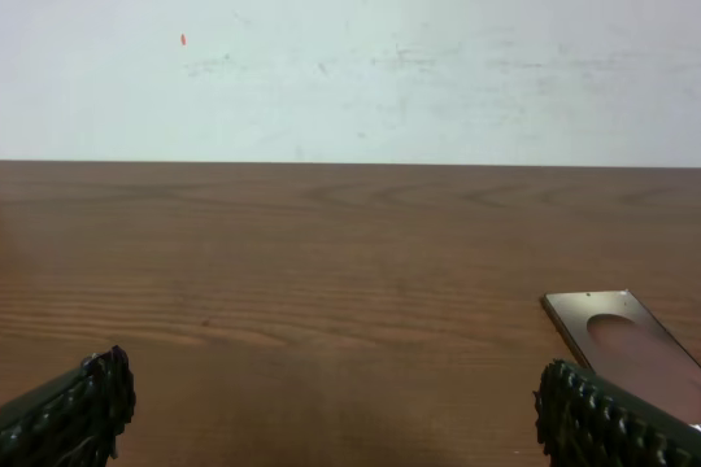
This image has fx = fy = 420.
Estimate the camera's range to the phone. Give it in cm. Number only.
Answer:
31.4
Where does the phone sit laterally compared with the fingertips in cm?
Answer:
right by 21.4
